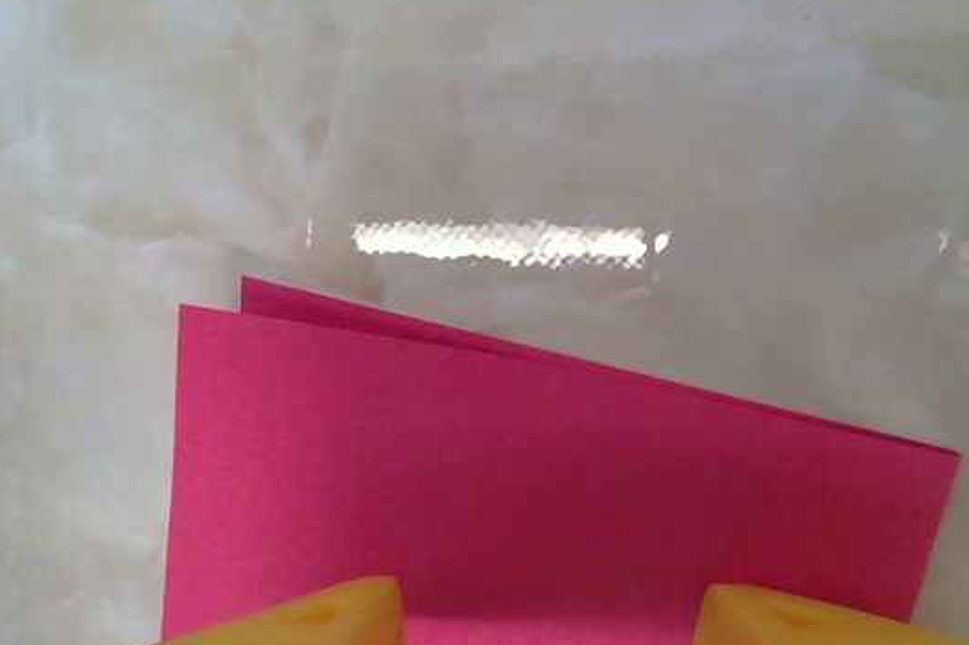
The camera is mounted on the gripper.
How far off is the pink sheet seen at 553,504 from whoever took this picture in cm? A rough figure will do. approximately 9 cm
